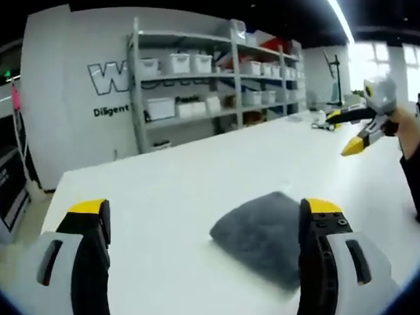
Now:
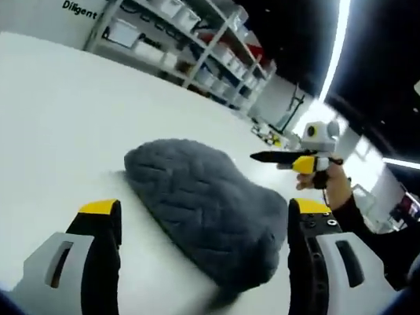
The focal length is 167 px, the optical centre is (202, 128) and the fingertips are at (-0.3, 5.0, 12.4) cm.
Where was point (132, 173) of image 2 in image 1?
[217, 242]
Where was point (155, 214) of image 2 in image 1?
[240, 258]
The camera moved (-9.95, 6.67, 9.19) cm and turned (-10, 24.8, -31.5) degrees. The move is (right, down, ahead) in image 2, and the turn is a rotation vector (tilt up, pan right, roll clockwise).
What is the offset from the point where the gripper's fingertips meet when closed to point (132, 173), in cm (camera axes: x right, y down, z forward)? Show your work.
Same point in image 1: (217, 242)
Lens distortion: too large to triangulate
Depth ~ 15.7 cm
Right of the camera ~ -7.2 cm
Down from the camera ~ 4.7 cm
Offset = (right, down, depth) - fingertips = (-7.2, 4.7, 15.7) - (-0.3, 5.0, 12.4) = (-6.9, -0.3, 3.3) cm
Is that point where the fingertips would close? no
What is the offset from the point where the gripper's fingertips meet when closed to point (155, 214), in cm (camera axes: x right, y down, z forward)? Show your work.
Same point in image 1: (240, 258)
Lens distortion: too large to triangulate
Depth ~ 14.2 cm
Right of the camera ~ -4.6 cm
Down from the camera ~ 8.3 cm
Offset = (right, down, depth) - fingertips = (-4.6, 8.3, 14.2) - (-0.3, 5.0, 12.4) = (-4.3, 3.3, 1.8) cm
Is that point where the fingertips would close? no
